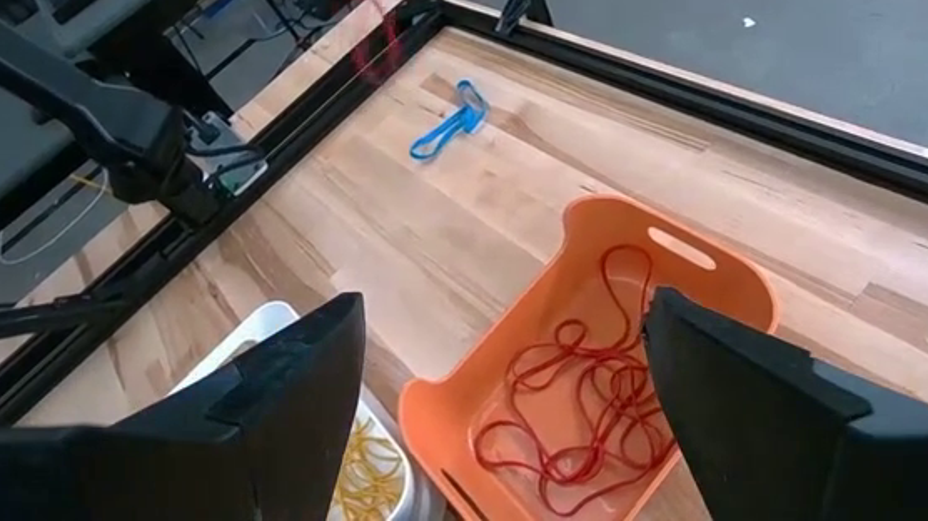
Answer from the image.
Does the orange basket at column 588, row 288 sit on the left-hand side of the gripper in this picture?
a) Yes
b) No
b
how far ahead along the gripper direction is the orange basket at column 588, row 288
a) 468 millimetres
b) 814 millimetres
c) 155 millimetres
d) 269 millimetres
d
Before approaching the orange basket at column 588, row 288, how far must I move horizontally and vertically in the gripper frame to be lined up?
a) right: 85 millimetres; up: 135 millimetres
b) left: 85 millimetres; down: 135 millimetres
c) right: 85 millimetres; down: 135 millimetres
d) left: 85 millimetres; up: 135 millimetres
c
